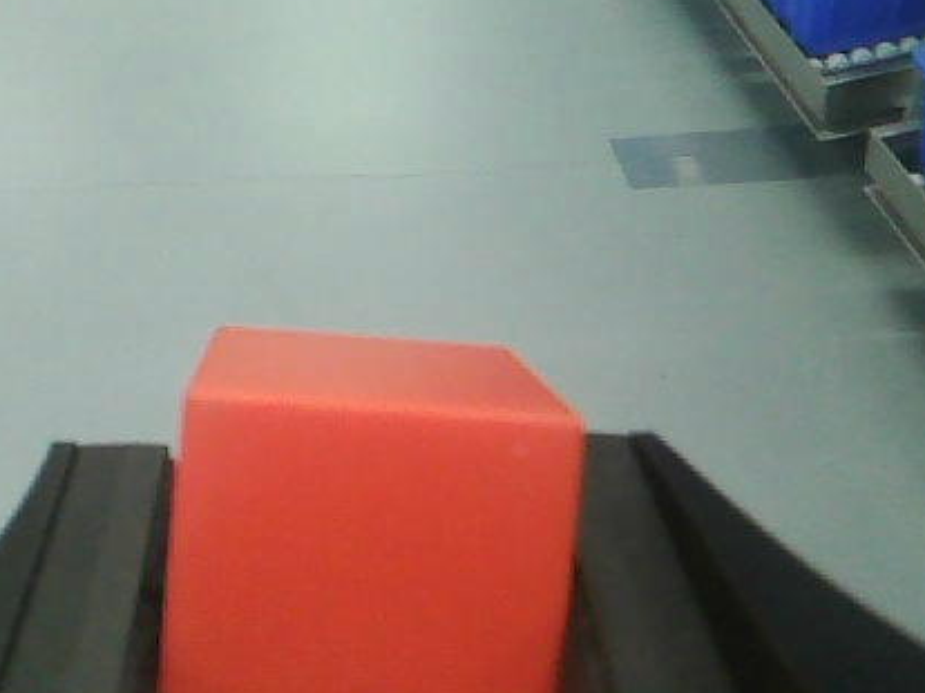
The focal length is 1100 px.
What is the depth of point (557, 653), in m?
0.107
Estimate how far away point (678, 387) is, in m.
1.364
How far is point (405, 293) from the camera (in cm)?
150.4
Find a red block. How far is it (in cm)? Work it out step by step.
Position in the image: (378, 497)
Edges: (171, 553), (567, 585)
Span in the image = sqrt((567 - 171)**2 + (585 - 553)**2) = 397 px
True span ~ 3.8 cm
Distance = focal length * true span / span in the image = 1100 * 3.8 / 397 = 10.5 cm
